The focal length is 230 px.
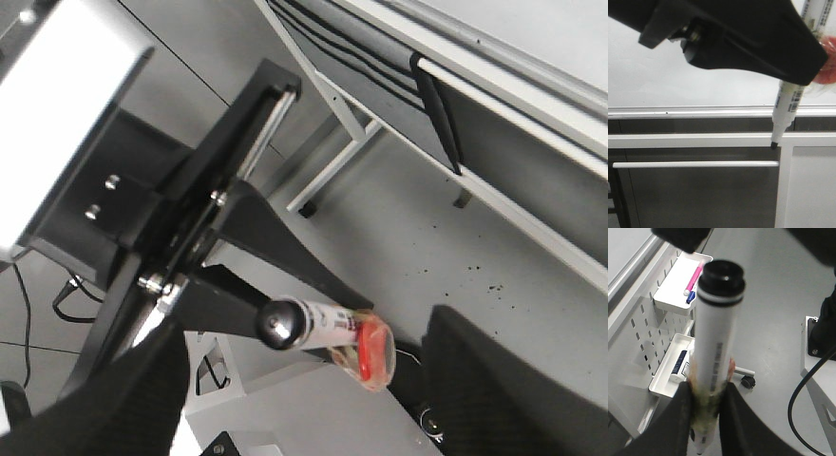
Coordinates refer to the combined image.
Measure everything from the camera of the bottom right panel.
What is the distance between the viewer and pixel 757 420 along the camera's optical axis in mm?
82

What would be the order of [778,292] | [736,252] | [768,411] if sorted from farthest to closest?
[736,252], [778,292], [768,411]

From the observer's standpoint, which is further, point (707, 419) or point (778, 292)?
point (778, 292)

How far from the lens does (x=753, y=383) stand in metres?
1.18

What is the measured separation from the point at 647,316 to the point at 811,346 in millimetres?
331

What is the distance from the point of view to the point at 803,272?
171.4 cm

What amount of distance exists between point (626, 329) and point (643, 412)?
300 mm

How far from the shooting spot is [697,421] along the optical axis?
4.42 inches

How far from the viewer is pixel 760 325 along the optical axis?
1412 millimetres

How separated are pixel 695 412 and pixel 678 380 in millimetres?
545

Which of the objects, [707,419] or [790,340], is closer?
[707,419]

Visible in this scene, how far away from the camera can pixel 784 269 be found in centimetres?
172.1

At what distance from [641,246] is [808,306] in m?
1.32

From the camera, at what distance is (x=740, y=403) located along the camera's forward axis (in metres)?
0.09

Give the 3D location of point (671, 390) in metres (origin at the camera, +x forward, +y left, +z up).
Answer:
(0.631, 0.137, -0.130)

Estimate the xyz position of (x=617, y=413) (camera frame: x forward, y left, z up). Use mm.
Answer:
(465, 209, -143)

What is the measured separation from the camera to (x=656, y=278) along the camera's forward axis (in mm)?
496

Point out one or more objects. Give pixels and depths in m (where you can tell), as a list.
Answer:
- black cable (795,395)
- marker (716,347): 0.081 m
